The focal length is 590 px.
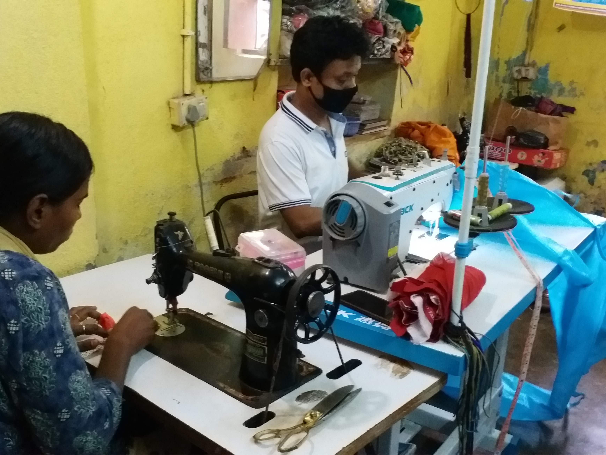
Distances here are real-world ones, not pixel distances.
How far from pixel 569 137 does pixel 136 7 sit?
2.82 metres

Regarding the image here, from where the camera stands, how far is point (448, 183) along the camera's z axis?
180cm

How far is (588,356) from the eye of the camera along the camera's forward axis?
2.01 m

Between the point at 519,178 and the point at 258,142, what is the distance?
956mm

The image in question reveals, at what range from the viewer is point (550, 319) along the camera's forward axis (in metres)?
3.37

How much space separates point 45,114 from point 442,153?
2.04 metres

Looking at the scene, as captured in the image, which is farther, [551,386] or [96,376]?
[551,386]

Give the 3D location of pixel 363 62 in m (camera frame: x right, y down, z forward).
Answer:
(0.29, -0.79, 2.86)

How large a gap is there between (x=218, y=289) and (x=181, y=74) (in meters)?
0.80

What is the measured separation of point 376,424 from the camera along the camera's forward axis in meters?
1.02

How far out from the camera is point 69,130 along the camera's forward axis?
0.99m

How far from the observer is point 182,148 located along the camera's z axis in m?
2.04

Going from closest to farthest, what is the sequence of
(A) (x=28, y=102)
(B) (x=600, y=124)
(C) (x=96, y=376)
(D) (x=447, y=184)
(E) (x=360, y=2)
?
(C) (x=96, y=376) → (A) (x=28, y=102) → (D) (x=447, y=184) → (E) (x=360, y=2) → (B) (x=600, y=124)

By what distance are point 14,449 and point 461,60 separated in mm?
3448

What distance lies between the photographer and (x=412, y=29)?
2993 mm

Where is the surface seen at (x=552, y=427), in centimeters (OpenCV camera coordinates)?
(99, 80, 241)

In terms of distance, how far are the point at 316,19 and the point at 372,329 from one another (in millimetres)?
1156

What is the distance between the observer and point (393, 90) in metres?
3.18

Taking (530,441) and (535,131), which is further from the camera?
(535,131)

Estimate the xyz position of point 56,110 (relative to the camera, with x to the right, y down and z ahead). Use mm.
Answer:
(-657, -310, 1538)

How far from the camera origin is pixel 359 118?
9.60ft

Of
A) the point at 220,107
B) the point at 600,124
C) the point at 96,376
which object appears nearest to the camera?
the point at 96,376

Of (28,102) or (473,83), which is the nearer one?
(28,102)
